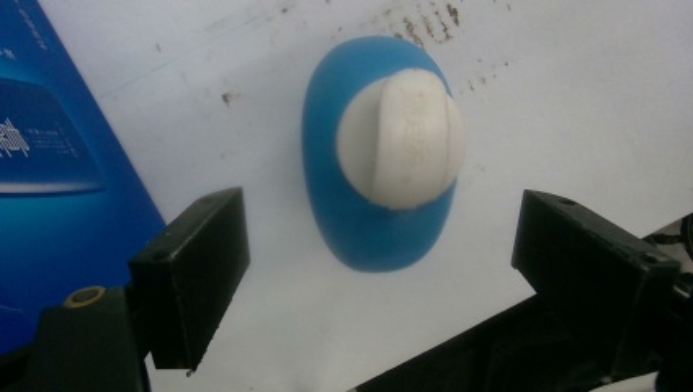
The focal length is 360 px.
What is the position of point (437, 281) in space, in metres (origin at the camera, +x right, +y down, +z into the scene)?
(0.075, 0.071, 0.294)

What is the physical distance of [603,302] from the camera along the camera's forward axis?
2.84 inches

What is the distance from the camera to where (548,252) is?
0.089m

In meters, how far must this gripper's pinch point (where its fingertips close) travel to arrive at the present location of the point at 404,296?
0.199

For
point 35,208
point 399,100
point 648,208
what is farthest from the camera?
point 648,208

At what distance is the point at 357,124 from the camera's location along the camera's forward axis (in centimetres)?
8.2

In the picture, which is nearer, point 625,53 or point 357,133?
point 357,133

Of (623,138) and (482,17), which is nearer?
(482,17)

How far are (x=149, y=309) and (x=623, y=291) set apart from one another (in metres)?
0.093

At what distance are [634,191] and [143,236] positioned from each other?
1.260ft

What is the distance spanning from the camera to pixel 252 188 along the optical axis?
271mm

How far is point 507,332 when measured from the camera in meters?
0.433

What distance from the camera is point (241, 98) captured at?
0.857ft

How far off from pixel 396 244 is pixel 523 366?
1.361 ft

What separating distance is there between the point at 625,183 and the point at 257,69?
31.2cm

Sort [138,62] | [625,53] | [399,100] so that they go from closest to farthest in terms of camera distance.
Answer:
1. [399,100]
2. [138,62]
3. [625,53]

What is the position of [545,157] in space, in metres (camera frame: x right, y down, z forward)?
(0.161, -0.031, 0.286)

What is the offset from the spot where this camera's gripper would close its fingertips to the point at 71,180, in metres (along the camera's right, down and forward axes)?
(-0.158, -0.016, 0.076)

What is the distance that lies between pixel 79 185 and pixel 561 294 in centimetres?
22.8

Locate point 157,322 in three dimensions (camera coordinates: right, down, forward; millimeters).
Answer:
(-38, 26, 71)

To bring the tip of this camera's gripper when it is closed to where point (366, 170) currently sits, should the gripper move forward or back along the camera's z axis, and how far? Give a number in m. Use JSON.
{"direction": "back", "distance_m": 0.029}

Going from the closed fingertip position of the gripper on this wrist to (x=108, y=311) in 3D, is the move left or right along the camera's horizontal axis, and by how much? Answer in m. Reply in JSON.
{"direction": "left", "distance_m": 0.052}

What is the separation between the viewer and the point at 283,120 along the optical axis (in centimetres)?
26.6

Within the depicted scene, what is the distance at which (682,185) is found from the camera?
30.0 centimetres

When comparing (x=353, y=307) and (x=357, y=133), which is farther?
(x=353, y=307)

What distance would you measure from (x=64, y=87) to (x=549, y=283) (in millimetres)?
280

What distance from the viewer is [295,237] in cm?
27.9
